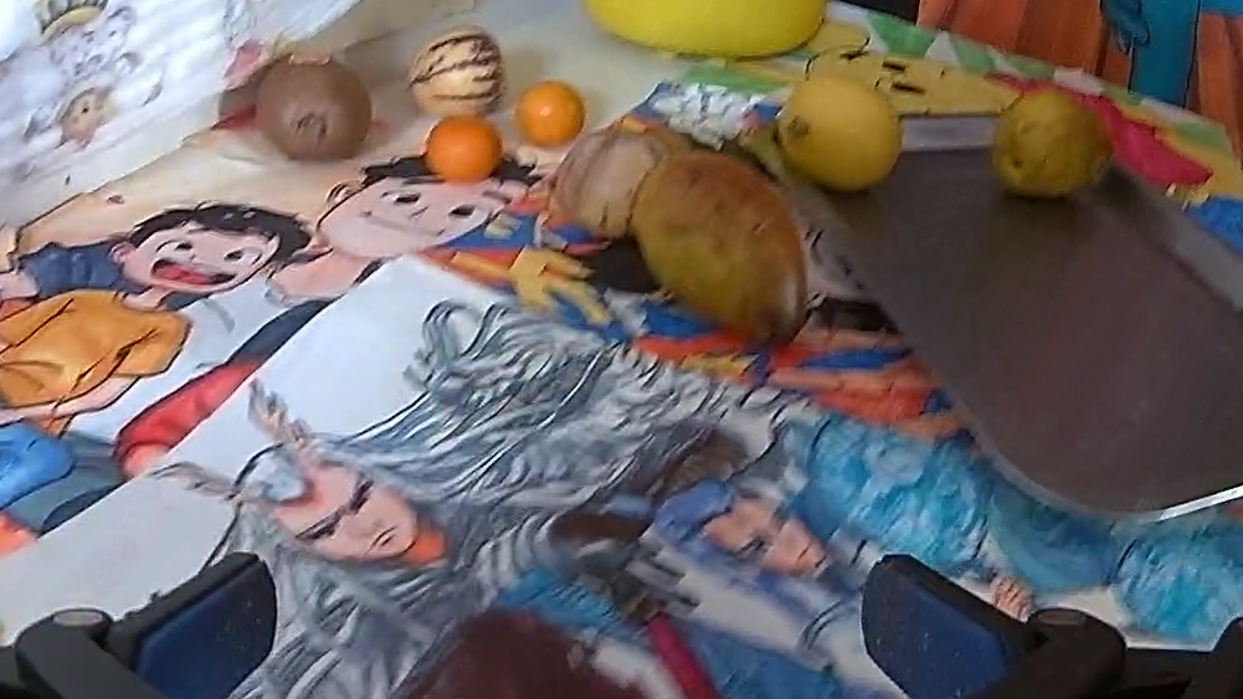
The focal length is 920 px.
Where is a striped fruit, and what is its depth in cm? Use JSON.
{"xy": [453, 71], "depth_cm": 44.6}
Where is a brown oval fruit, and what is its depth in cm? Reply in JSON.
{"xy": [724, 245], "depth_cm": 29.1}
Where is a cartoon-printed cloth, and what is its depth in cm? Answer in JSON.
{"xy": [364, 472], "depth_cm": 24.1}
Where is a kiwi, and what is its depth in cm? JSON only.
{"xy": [314, 108], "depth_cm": 39.3}
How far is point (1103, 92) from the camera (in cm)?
59.3
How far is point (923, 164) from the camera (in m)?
0.440
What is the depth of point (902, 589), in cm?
12.4
